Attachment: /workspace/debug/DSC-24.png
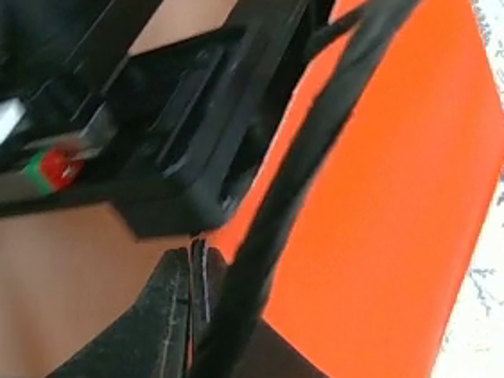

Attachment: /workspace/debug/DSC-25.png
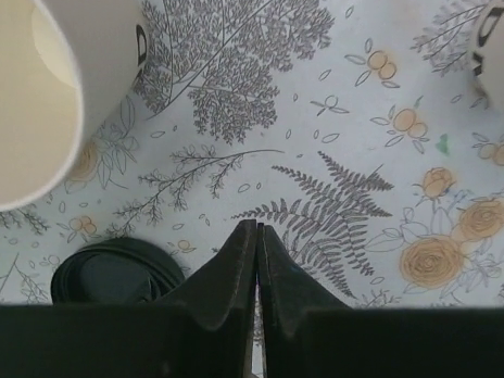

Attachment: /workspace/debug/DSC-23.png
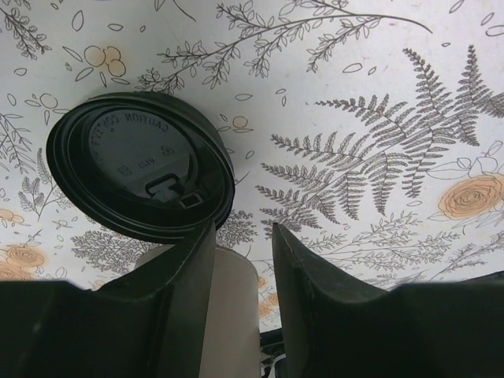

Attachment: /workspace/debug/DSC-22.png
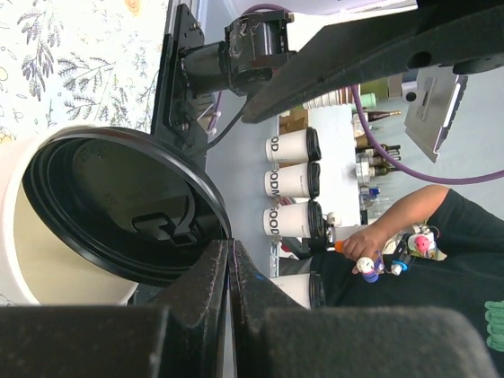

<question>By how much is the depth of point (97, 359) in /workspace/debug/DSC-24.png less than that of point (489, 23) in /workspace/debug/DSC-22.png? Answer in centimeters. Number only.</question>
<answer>5.4</answer>
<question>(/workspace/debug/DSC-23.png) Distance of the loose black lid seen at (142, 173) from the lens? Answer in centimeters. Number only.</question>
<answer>16.7</answer>
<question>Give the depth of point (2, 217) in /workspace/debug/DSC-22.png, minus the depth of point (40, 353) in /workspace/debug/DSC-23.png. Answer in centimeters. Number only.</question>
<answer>7.9</answer>
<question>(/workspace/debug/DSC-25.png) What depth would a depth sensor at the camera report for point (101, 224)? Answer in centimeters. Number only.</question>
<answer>28.0</answer>
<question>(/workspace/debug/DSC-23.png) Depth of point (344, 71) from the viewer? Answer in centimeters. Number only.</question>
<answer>14.1</answer>
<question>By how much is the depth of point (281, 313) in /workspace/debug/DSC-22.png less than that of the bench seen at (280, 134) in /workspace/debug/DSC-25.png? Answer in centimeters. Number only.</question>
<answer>20.1</answer>
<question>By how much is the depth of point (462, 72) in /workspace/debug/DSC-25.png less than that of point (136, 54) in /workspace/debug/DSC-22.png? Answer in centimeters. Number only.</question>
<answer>17.2</answer>
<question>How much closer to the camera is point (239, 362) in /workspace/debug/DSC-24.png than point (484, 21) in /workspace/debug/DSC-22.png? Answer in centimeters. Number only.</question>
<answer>5.4</answer>
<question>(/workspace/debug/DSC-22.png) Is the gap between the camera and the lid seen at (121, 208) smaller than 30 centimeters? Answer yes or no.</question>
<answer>Yes.</answer>
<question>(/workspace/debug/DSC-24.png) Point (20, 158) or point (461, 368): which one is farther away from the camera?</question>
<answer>point (461, 368)</answer>
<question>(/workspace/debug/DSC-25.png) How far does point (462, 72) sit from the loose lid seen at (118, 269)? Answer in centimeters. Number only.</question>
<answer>23.4</answer>
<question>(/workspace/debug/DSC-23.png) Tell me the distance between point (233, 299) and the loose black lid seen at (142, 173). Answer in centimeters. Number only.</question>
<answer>10.8</answer>
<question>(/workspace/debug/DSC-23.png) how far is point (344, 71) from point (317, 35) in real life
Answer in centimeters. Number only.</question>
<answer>2.1</answer>
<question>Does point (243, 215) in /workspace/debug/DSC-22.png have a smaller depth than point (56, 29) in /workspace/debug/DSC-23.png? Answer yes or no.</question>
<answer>No.</answer>
